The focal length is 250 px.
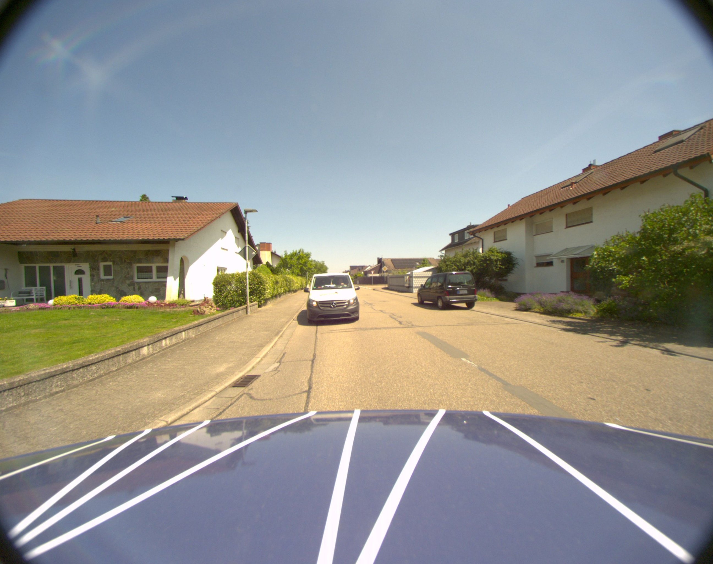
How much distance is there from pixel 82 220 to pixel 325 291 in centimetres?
1587

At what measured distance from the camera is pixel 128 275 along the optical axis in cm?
1368

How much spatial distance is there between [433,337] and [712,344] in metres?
5.75

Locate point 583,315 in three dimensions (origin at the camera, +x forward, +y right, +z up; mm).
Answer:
(8543, 7714, -1033)

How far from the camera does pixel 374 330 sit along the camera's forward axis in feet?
27.5

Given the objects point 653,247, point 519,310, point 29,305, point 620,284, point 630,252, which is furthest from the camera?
point 29,305

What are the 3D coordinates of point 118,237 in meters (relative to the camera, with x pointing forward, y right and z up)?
(12.25, -11.69, 2.29)

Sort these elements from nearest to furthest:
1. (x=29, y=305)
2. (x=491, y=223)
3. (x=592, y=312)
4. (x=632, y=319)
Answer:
(x=632, y=319) → (x=592, y=312) → (x=29, y=305) → (x=491, y=223)

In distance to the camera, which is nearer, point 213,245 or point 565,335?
point 565,335

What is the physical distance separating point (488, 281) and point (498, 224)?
4.43 meters

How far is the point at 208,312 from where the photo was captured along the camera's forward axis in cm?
1107

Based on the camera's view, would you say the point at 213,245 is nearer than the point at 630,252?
No

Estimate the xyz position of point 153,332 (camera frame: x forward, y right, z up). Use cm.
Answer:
(831, -676, -158)

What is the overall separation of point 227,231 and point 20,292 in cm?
1085

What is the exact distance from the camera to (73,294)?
1354 centimetres

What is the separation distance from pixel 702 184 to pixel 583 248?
186 inches

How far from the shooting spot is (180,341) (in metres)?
6.23

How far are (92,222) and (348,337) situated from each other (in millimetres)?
17120

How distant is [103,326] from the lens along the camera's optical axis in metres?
8.74

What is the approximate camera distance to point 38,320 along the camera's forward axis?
926 centimetres

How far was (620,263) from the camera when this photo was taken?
6765mm

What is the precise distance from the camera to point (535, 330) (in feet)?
26.2
